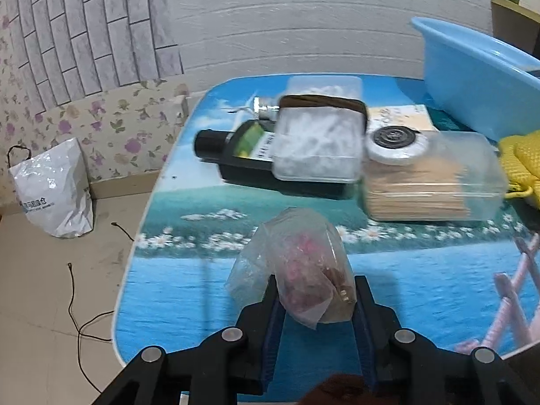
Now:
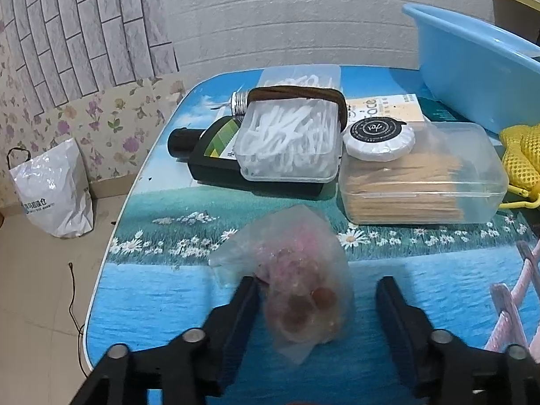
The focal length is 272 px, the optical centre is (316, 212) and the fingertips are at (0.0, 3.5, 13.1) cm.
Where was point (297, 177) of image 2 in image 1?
[326, 178]
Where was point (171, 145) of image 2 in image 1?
[198, 146]
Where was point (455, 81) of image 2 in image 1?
[458, 93]
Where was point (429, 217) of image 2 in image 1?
[439, 215]
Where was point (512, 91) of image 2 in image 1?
[511, 103]
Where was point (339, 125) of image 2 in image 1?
[362, 132]
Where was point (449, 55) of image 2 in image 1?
[452, 69]
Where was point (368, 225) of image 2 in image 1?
[386, 222]
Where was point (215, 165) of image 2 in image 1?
[245, 165]
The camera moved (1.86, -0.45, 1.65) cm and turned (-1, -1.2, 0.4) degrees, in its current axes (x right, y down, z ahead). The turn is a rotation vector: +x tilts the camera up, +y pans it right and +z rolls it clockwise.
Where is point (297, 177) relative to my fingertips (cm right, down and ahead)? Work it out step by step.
Match in image 1: (326, 178)
Lens distortion: small
Corrected for the turn = (326, 178) rotated by (1, 1.2, -0.4) degrees = (331, 173)
Parallax in x = 331 - 297 = 34 px
Pixels from centre = 331 - 316 = 15 px
Depth = (focal length * move right - pixels from centre * move ahead) / parallax = (272 * 1.86 - 15 * 1.65) / 34 = (505.92 - 24.75) / 34 = 481.17 / 34 = 14.2 cm
Right of the camera = (x - centre x) * depth / focal length = (297 - 316) * 14.2 / 272 = -1.0 cm
Down from the camera = (y - centre y) * depth / focal length = (177 - 212) * 14.2 / 272 = -1.8 cm
Offset = (right, down, depth) - fingertips = (-1.0, -1.8, 14.2) - (0.0, 3.5, 13.1) = (-1.0, -5.3, 1.1) cm
Between the fingers? no
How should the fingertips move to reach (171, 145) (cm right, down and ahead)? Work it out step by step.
Match in image 1: (198, 146)
Lens distortion: too large to triangulate
Estimated depth: about 17.7 cm
Right of the camera: about -10.7 cm
Down from the camera: about -5.0 cm
Offset = (right, down, depth) - fingertips = (-10.7, -5.0, 17.7) - (0.0, 3.5, 13.1) = (-10.7, -8.5, 4.6) cm
Between the fingers? no
